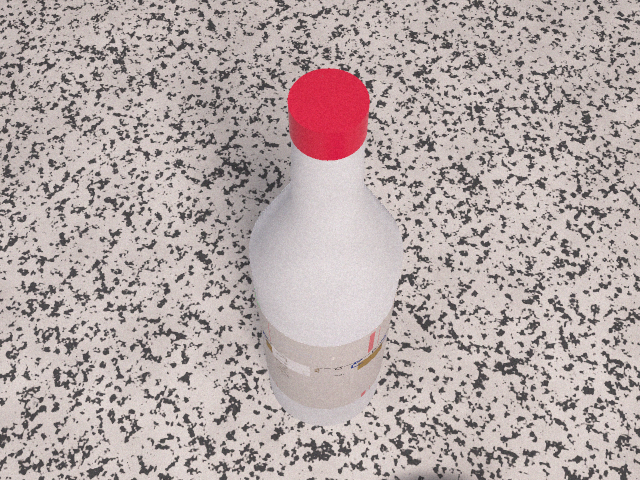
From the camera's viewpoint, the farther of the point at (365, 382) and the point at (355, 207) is the point at (365, 382).
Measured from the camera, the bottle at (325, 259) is 35.0 centimetres away.
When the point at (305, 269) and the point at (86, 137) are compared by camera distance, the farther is the point at (86, 137).
